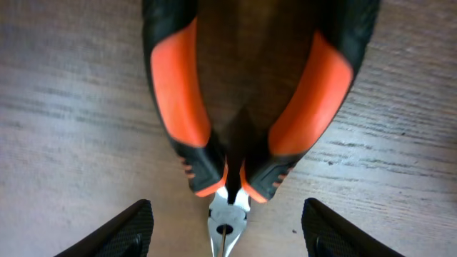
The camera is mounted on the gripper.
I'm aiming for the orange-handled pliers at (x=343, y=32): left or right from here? It's right for the orange-handled pliers at (x=343, y=32).
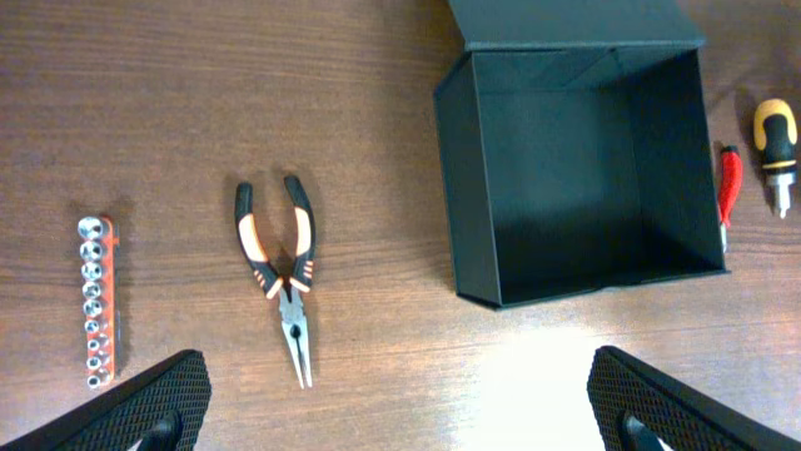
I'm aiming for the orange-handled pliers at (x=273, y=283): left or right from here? It's left for the orange-handled pliers at (x=273, y=283).
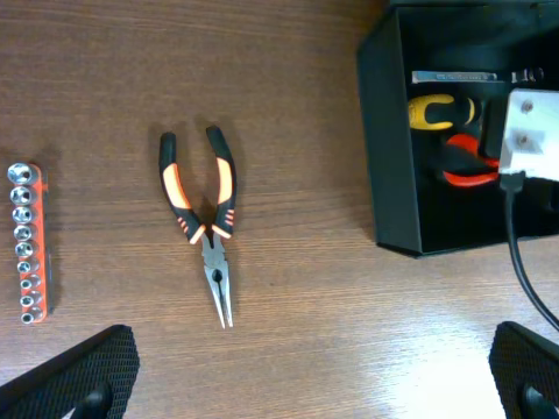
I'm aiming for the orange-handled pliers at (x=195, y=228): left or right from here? It's left for the orange-handled pliers at (x=195, y=228).
